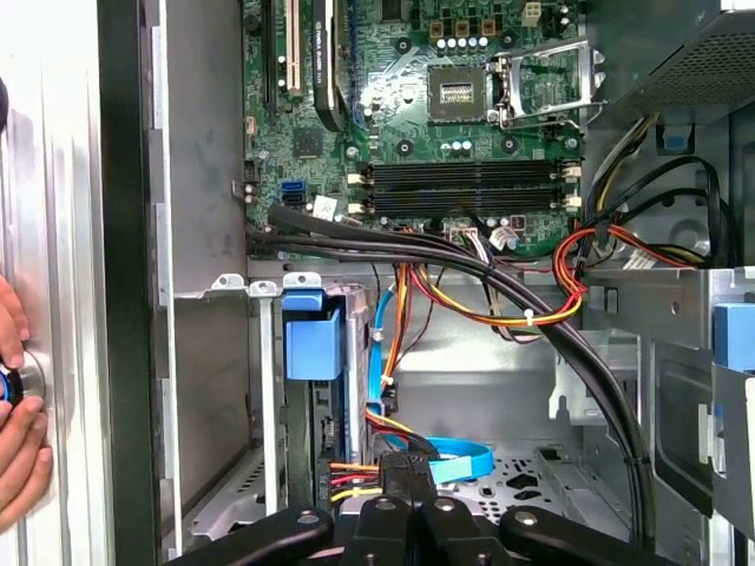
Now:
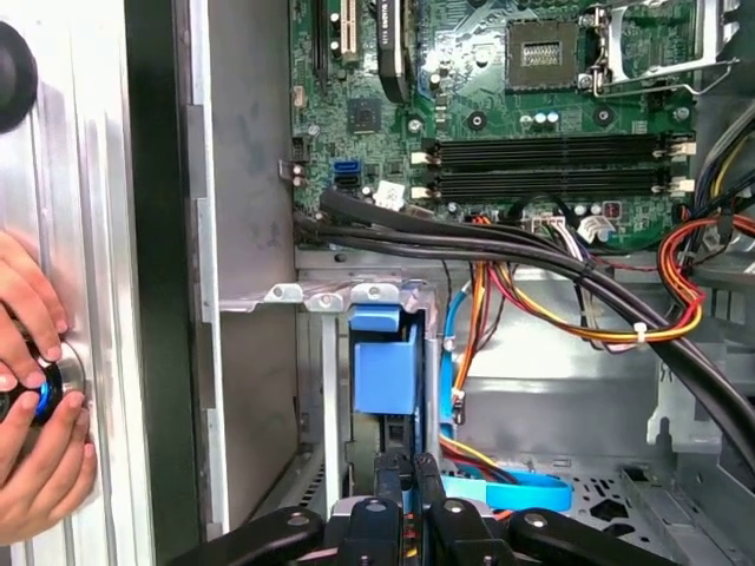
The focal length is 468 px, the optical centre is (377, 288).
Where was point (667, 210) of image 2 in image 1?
[564, 223]
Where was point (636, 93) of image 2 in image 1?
[534, 126]
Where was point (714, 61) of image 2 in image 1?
[589, 102]
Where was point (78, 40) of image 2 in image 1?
[48, 73]
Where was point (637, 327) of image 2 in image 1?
[526, 313]
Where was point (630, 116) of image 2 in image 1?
[531, 145]
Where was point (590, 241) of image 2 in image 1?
[500, 249]
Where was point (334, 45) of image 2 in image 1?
[281, 82]
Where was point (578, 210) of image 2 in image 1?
[490, 223]
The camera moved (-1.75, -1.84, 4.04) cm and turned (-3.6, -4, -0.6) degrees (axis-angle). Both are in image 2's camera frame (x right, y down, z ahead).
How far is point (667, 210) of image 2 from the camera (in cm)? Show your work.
In image 1: (564, 223)
Lens distortion: small
With the camera's turn undone = (564, 223) rotated by (3.6, 4, 0.6) degrees = (606, 192)
Disparity in x = 606 − 667 = -61 px
Pixels from centre = 606 − 377 = 229 px
Depth = (focal length × move right − pixels from centre × move ahead) ÷ disparity = (468 × (-1.75) − 229 × 4.04) ÷ (-61) = (-819 − 925.16) ÷ (-61) = -1744.16 ÷ (-61) = 28.6 cm
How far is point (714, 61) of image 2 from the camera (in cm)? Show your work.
In image 1: (589, 102)
Lens distortion: small
With the camera's turn undone = (589, 102) rotated by (3.6, 4, 0.6) degrees = (639, 62)
Disparity in x = 639 − 714 = -75 px
Pixels from centre = 639 − 377 = 262 px
Depth = (focal length × move right − pixels from centre × move ahead) ÷ disparity = (468 × (-1.75) − 262 × 4.04) ÷ (-75) = (-819 − 1058.48) ÷ (-75) = -1877.48 ÷ (-75) = 25.0 cm
